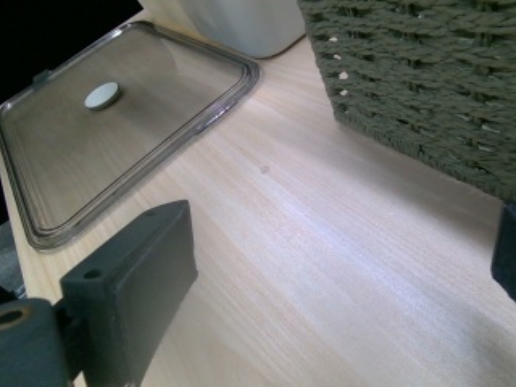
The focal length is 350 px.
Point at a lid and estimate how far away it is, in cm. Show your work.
Location: (97, 123)
Opposite edges: (13, 191), (196, 41)
Span in the image = √((196 − 13)² + (191 − 41)²) = 237 px
Actual span ≈ 20.6 cm
Depth = focal length × actual span / span in the image = 350 × 20.6 / 237 = 30.4 cm
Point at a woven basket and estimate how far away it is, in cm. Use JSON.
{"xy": [499, 86], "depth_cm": 11.3}
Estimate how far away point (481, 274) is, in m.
0.134
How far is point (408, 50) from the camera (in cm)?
13.2
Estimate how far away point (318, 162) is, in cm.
19.8
